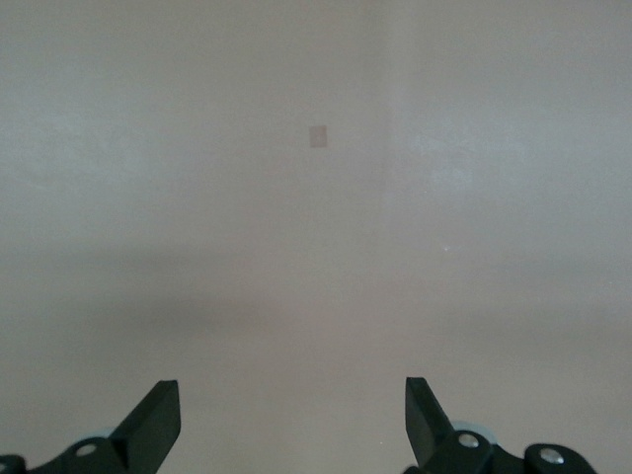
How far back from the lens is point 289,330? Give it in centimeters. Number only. 56.8
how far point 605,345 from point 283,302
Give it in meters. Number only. 0.501
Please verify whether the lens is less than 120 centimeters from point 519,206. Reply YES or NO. YES
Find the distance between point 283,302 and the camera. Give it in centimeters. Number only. 56.2
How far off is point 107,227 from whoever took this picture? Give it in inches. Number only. 21.2
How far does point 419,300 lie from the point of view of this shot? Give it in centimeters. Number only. 56.8
